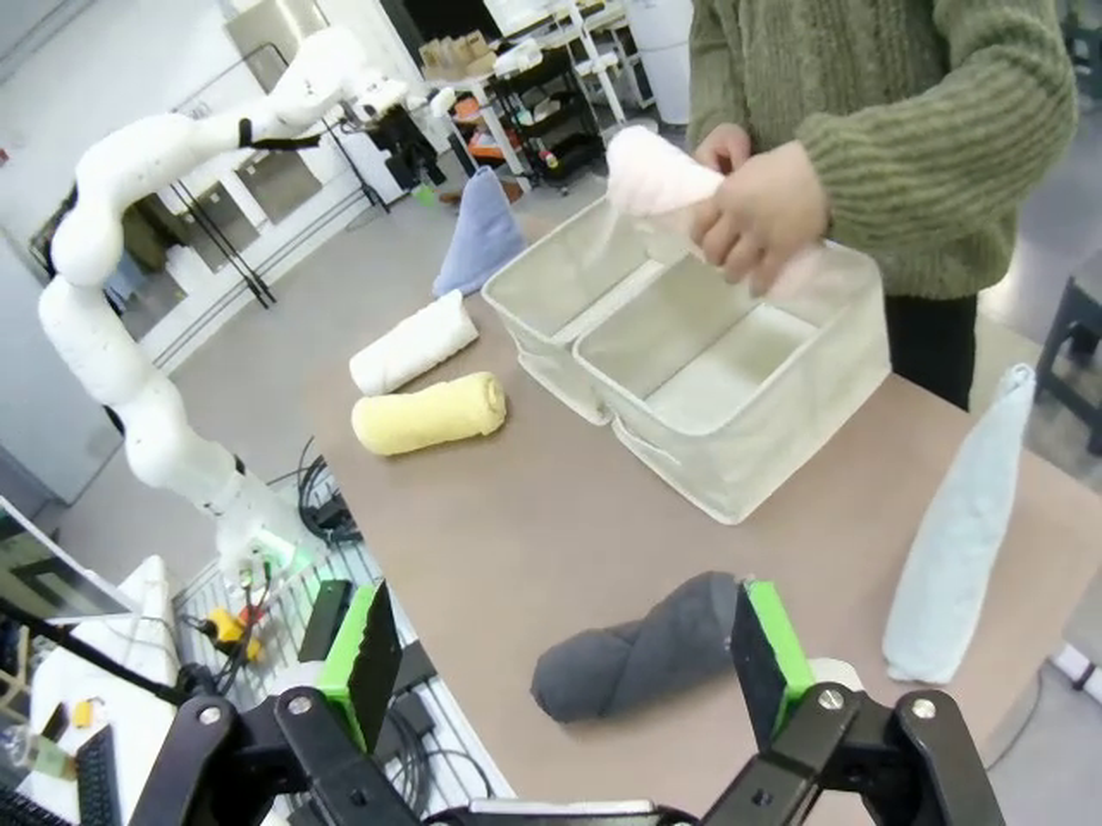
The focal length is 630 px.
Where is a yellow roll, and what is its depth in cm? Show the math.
Pixel: (460, 408)
Endpoints: (424, 390), (435, 442)
Apparent size = √((435 - 424)² + (442 - 390)²) = 53 px
True size ≈ 7.2 cm
Distance = focal length · true size / apparent size = 630 · 7.2 / 53 = 85.6 cm
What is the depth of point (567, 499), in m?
0.721
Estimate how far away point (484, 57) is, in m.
2.991
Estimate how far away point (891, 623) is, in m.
0.454
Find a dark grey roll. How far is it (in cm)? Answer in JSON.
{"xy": [606, 671], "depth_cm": 49.0}
